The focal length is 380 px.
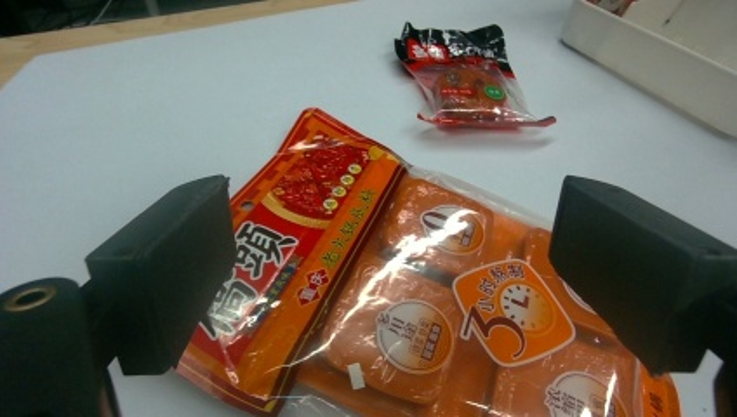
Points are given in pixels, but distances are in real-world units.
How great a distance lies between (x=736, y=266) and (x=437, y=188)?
6.97 inches

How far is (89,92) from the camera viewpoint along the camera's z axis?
0.280m

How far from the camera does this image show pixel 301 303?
0.602 ft

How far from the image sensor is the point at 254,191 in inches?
9.16

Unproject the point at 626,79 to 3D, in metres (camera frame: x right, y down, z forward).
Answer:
(0.271, -0.136, 0.393)

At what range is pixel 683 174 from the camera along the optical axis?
311mm

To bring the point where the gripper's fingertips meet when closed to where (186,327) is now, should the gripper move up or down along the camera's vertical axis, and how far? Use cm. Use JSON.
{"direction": "down", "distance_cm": 2.7}

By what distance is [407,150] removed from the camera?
28.6 cm

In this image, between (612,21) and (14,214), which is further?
(612,21)

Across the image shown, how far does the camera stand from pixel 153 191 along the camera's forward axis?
0.755 feet

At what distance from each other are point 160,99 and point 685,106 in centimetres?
46.9

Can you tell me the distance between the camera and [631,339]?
2.88 inches

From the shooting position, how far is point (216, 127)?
0.274 m

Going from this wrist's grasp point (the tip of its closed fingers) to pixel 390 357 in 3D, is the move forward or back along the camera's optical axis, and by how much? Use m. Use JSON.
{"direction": "forward", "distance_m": 0.058}

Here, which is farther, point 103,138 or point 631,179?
point 631,179

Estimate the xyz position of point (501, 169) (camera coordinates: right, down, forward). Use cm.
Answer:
(10.0, -3.0, 28.5)

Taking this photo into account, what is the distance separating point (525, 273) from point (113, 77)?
330mm

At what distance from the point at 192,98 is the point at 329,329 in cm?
22.0

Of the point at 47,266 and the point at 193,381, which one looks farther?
the point at 47,266

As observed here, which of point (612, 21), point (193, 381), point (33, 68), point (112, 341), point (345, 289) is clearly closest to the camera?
point (112, 341)

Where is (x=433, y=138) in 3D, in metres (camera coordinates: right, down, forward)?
(0.051, -0.056, 0.299)

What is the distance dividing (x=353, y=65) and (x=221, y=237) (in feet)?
0.984

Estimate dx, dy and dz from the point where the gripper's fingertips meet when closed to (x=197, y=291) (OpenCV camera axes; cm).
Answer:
(-3.9, 2.1, -3.1)

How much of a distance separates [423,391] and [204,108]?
24.8 centimetres

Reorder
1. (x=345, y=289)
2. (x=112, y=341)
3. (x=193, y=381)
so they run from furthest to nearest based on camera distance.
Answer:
(x=345, y=289) > (x=193, y=381) > (x=112, y=341)

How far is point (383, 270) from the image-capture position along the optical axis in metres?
0.195

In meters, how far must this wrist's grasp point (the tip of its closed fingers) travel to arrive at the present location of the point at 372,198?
0.121
